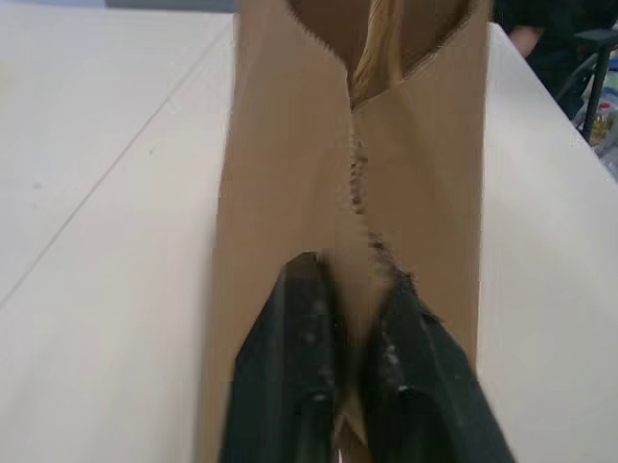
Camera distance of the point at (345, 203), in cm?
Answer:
~7.7cm
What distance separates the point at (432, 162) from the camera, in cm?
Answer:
~11.1cm
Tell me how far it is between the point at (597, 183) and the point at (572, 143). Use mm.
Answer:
~58mm
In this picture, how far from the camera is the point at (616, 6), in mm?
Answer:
~954mm
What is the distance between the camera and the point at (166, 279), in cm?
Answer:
~24.2cm
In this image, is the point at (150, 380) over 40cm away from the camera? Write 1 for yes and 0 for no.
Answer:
0
